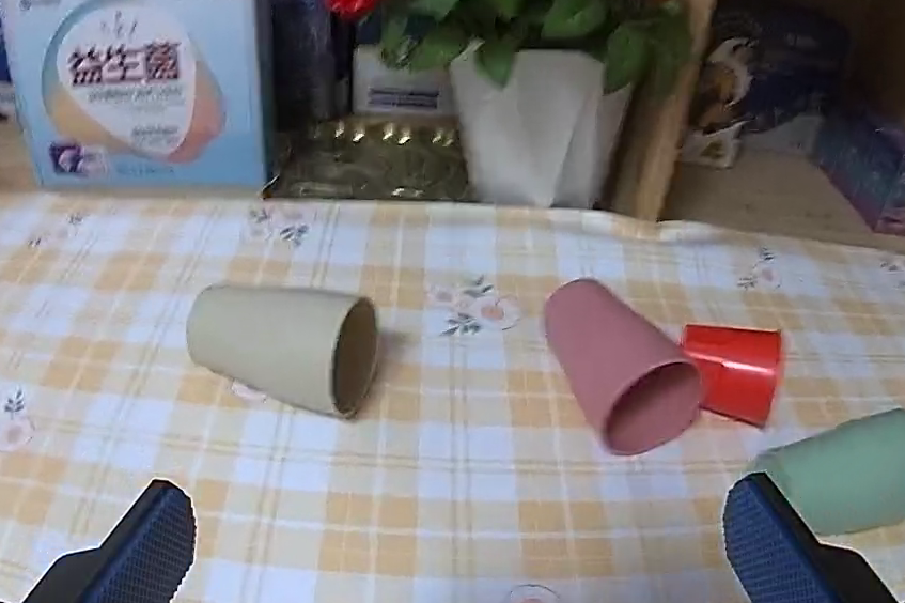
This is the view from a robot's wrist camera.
true length of the pink cup @ (658, 404) ... 5 inches.
the beige cup @ (296, 346) size along longest axis ... 5 inches.
the smaller red cup @ (740, 366) depth (from camera) ... 15 inches.
the beige cup @ (296, 346) distance from viewpoint ... 14 inches.
